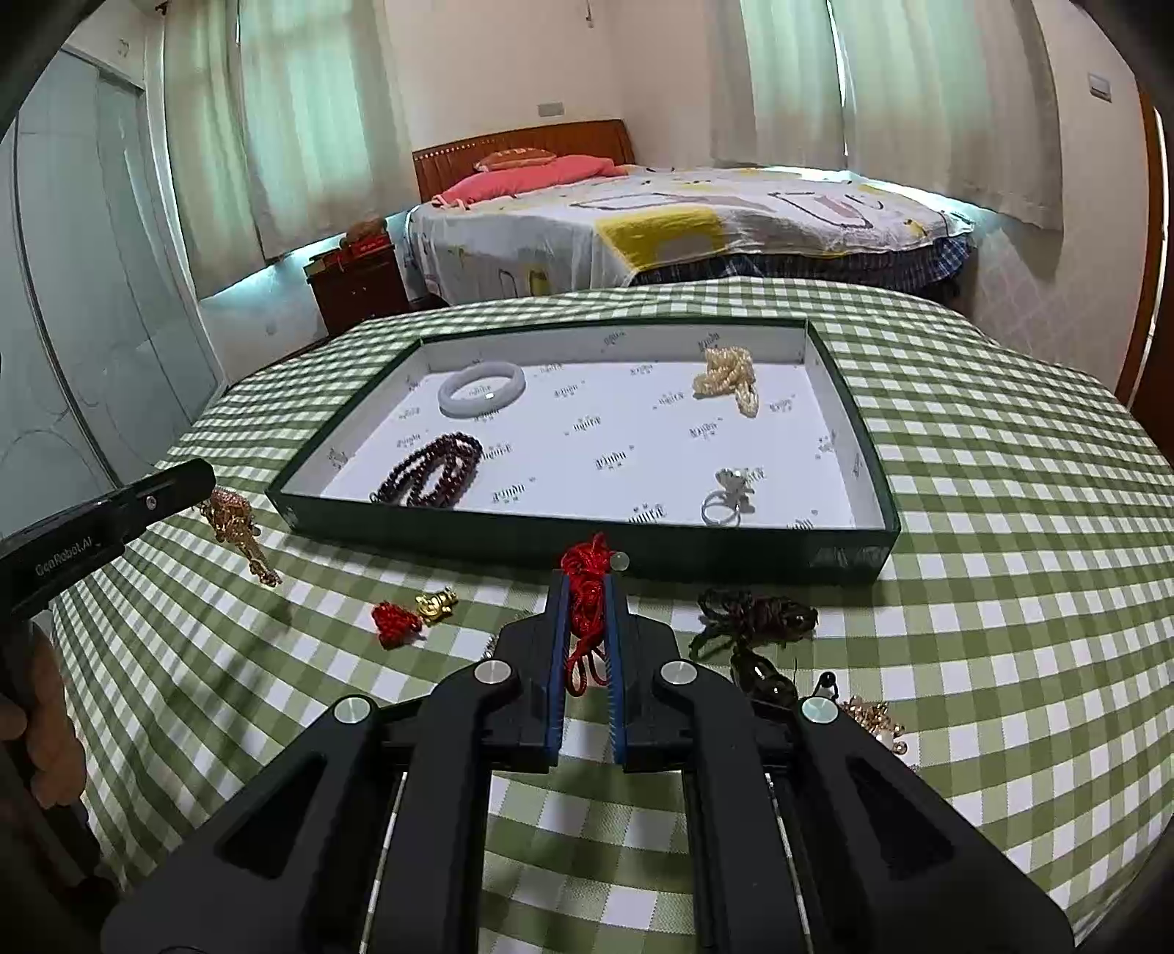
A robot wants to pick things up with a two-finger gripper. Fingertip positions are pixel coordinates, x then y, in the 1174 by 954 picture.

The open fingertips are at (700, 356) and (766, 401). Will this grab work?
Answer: No

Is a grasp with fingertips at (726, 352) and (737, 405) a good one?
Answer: No

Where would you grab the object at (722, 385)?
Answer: [[677, 374], [784, 379]]

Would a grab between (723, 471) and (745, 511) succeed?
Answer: Yes

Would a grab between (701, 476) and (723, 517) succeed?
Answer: No

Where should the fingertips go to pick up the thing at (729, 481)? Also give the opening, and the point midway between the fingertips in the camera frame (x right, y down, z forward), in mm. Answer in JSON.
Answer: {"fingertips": [[729, 462], [737, 525]], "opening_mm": 46, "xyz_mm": [74, 9, 220]}

